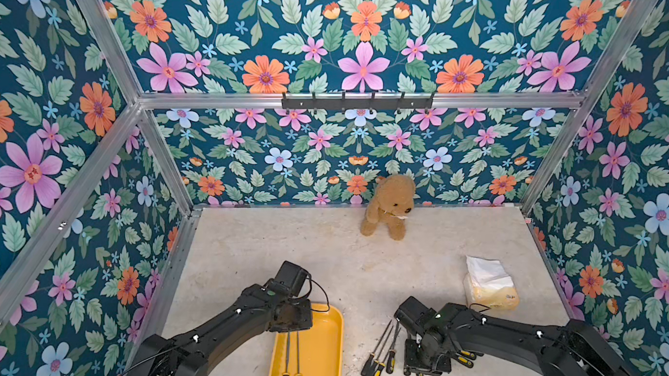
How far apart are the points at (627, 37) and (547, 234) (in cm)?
56.5
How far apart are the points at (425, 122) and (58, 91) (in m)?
0.876
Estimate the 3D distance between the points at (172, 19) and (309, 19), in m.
0.314
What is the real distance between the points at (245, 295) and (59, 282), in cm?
41.3
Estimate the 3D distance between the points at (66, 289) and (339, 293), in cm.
63.6
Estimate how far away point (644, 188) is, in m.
0.796
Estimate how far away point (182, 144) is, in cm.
107.4
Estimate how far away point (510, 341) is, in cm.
53.2
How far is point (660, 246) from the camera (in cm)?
76.4
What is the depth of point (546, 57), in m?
0.884
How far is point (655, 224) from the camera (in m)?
0.773
